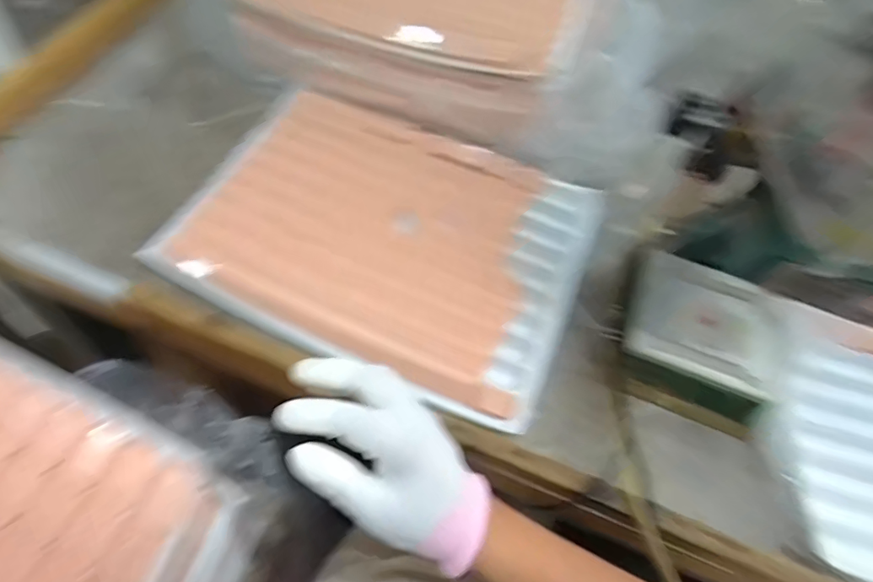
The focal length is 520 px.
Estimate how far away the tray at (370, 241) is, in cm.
54.3
